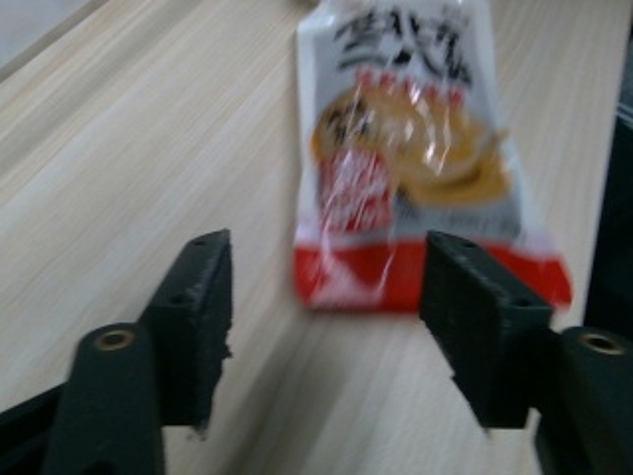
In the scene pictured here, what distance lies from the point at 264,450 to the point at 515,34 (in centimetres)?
22.9

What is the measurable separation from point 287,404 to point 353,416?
2.0 centimetres

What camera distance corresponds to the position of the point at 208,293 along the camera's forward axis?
0.078m

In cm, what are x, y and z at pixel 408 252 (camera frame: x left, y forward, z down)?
(-2.9, 13.9, 0.5)

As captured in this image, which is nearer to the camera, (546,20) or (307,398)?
(307,398)

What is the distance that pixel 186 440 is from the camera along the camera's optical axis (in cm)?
11.6

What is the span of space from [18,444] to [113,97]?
13.5 cm

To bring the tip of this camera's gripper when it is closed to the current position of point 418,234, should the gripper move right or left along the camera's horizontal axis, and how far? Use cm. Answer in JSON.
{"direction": "right", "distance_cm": 3.0}

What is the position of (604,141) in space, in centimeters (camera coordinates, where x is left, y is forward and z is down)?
(-13.2, 20.4, -4.4)

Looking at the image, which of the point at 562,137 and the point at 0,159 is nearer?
the point at 0,159

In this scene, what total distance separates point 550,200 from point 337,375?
11.7cm

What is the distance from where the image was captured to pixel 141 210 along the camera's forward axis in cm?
14.2

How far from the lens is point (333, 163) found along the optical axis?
0.491 ft

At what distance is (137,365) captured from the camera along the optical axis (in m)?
0.061

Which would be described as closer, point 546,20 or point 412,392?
point 412,392

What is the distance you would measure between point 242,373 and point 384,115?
101 mm

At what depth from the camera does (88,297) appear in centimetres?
12.6

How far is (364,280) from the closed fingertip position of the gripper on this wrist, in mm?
27

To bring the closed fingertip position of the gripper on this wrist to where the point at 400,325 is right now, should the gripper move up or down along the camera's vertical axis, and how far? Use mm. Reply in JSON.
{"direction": "down", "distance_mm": 22}

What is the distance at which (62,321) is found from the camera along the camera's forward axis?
0.399 feet

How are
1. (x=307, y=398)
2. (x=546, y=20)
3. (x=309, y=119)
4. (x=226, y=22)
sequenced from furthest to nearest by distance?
(x=546, y=20) > (x=226, y=22) > (x=309, y=119) > (x=307, y=398)

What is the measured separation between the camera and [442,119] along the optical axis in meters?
0.161

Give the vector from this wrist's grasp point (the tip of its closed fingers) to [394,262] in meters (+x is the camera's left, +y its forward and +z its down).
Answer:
(-0.022, 0.024, 0.000)

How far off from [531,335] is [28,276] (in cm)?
13.4

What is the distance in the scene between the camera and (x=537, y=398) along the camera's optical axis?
0.243ft

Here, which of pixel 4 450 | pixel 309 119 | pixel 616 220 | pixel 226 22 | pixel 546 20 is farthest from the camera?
pixel 616 220

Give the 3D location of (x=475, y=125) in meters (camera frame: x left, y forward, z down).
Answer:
(-0.060, 0.165, -0.042)
